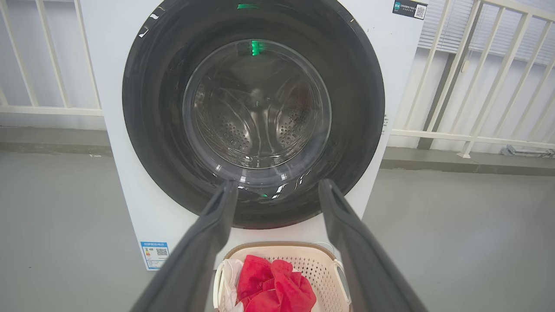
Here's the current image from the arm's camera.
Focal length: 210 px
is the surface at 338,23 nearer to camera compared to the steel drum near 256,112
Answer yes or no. yes
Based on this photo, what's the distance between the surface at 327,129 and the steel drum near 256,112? 0.164m
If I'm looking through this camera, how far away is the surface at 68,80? 1.130m
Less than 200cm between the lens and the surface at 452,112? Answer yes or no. yes
